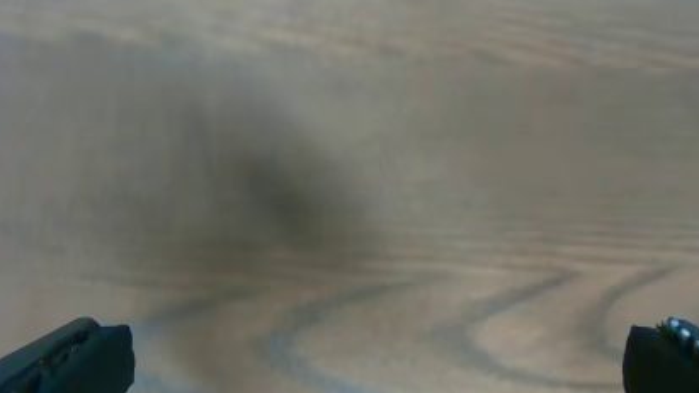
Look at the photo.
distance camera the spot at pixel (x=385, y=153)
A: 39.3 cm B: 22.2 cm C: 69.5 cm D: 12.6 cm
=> A
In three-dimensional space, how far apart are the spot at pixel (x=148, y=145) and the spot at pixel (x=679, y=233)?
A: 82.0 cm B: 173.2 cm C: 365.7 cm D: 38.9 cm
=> D
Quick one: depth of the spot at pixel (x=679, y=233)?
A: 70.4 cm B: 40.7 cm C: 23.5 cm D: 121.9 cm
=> B
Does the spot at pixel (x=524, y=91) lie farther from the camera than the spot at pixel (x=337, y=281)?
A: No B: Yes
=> B
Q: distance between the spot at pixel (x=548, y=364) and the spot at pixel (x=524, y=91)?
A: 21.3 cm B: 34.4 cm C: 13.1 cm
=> A
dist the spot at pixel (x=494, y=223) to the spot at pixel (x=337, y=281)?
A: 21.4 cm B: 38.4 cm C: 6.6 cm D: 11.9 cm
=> D
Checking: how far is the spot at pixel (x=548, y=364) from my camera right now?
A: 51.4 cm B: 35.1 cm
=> B
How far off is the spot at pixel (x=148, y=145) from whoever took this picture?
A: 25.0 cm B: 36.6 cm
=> B
